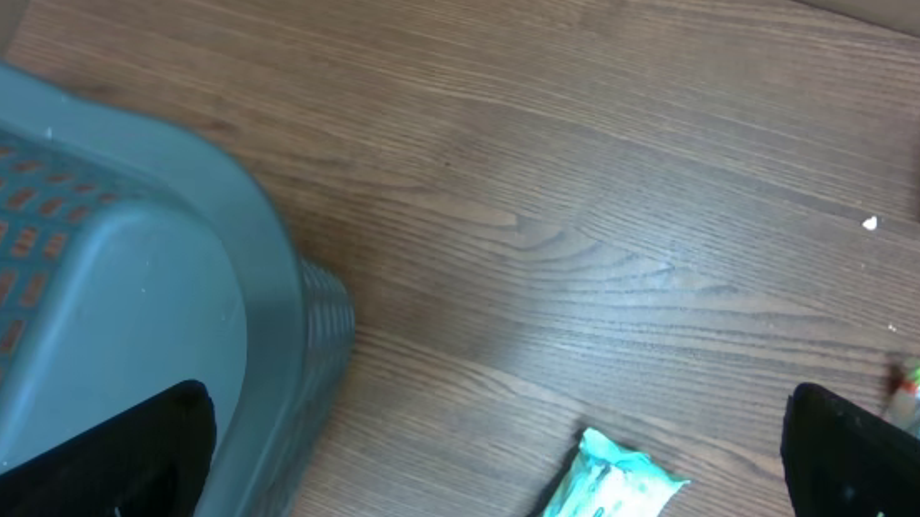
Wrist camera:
Estimate the sideways and vertical offset of the teal packet from the gripper's line of sight. Measure in centimeters. Roughly is fine. Right by 9 centimeters and down by 27 centimeters.
